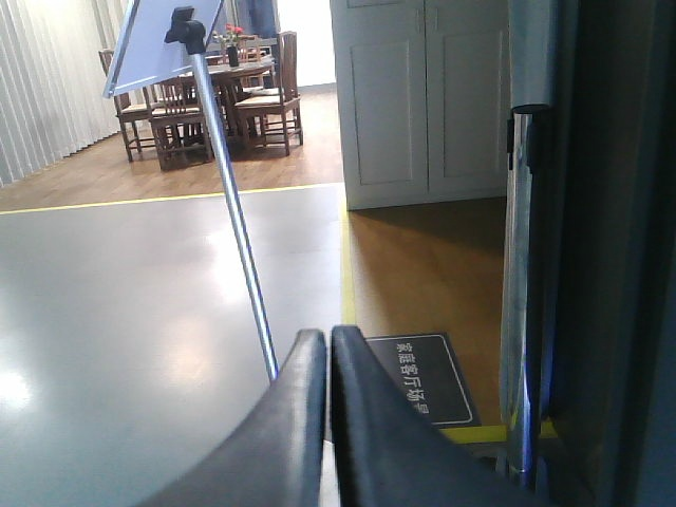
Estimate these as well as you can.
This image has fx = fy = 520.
viewer distance to the white cabinet near column 417, row 100: 270cm.
less depth (the dark floor mat near column 423, row 386 vs the surface at column 352, row 124): The dark floor mat near column 423, row 386.
Euclidean the surface at column 395, row 158–the white cabinet near column 417, row 100: 33cm.
distant one of the surface at column 434, row 485, the surface at column 395, row 158: The surface at column 395, row 158.
